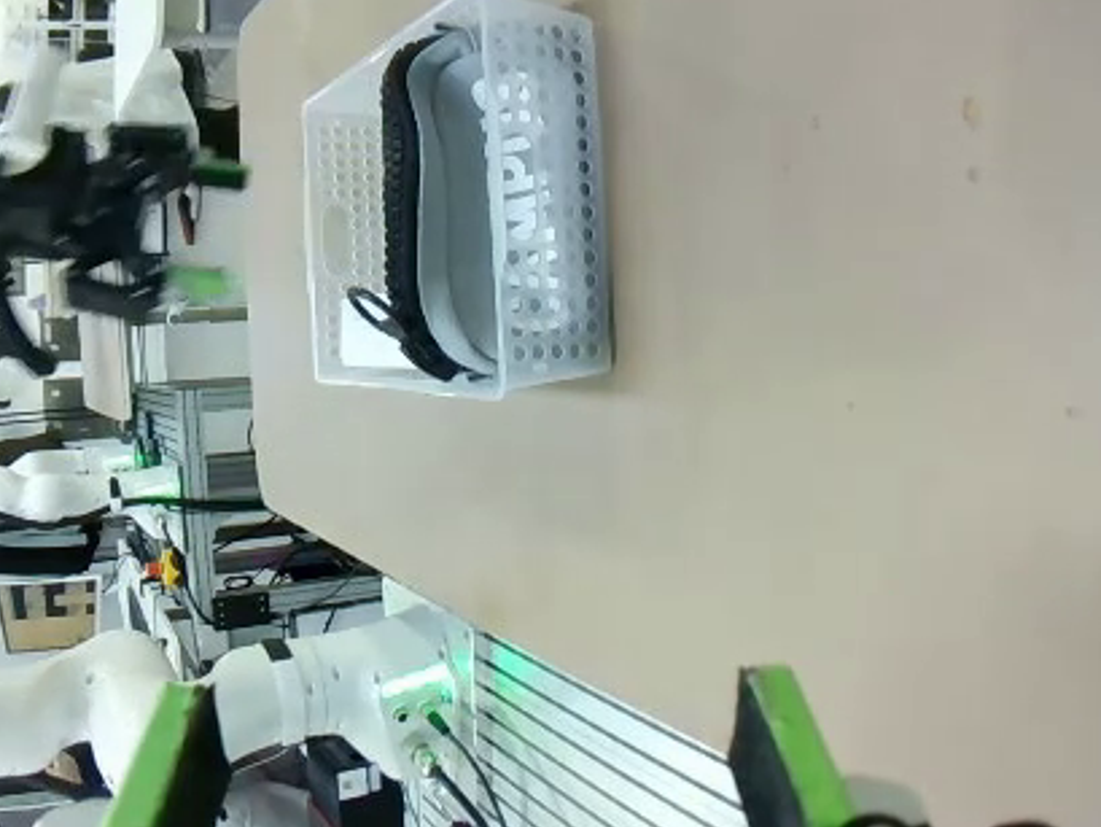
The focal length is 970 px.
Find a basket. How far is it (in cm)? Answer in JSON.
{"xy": [547, 192], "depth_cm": 48.5}
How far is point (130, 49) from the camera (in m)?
2.00
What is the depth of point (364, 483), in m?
0.86
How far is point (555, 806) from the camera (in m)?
0.87
